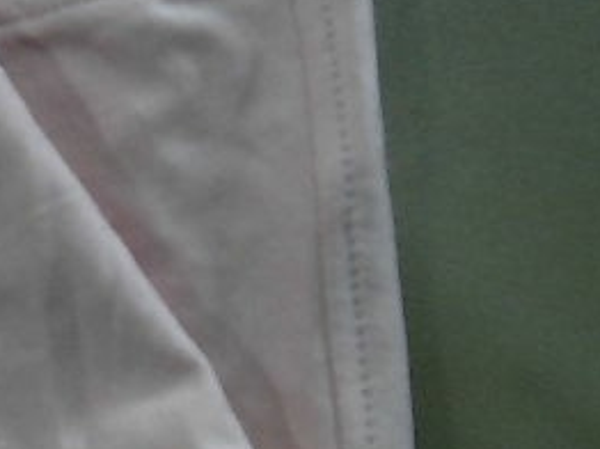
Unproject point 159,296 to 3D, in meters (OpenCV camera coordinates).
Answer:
(-0.020, 0.010, 0.152)

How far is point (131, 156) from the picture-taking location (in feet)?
0.50

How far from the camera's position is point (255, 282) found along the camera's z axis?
6.06 inches

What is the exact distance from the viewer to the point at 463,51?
0.16 m

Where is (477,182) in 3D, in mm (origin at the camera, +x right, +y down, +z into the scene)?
(26, -6, 161)

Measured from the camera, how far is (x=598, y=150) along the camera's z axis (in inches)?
6.46

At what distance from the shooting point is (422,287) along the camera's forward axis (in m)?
0.16

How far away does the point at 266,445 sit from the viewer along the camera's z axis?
151 millimetres

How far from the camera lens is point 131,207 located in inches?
6.01

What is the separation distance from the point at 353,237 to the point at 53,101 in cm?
4.8

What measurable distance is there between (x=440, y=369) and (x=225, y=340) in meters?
0.03

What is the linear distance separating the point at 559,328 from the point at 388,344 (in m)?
0.03

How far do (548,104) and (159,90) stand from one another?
0.188 feet

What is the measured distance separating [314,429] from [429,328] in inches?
0.87

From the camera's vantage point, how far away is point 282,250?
155 millimetres

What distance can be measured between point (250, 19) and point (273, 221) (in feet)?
0.10

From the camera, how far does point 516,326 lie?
0.522 feet

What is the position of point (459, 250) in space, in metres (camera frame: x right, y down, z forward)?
(0.023, 0.004, 0.159)
